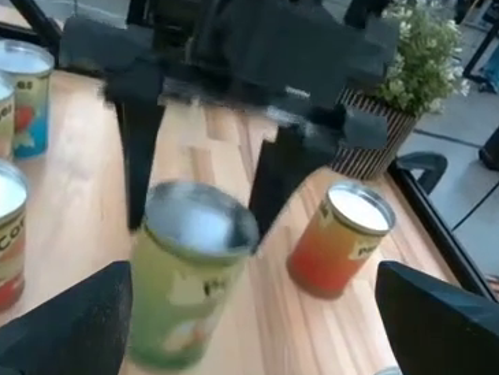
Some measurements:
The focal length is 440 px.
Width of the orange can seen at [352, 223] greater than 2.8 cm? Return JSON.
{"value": true}
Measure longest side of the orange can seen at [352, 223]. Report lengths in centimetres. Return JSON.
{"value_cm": 11.3}
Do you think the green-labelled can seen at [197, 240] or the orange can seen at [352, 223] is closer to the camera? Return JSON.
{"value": "green-labelled can"}
